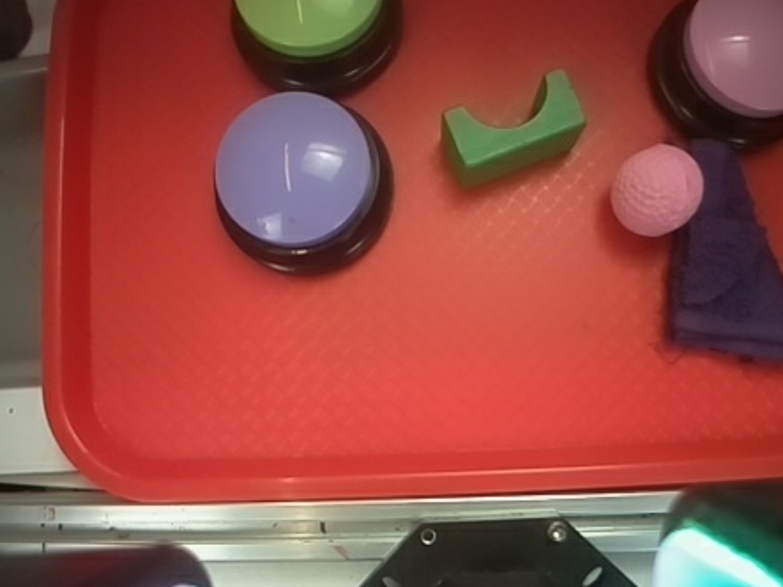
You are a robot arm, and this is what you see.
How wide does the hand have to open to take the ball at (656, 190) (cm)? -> Looks like 4.2 centimeters.
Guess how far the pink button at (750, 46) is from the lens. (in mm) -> Close to 261 millimeters.
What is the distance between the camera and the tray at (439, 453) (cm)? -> About 29.4 centimeters from the camera.
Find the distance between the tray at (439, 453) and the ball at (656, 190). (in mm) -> Roughly 162 millimeters.
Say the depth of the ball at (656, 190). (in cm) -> Its depth is about 26.2 centimeters.
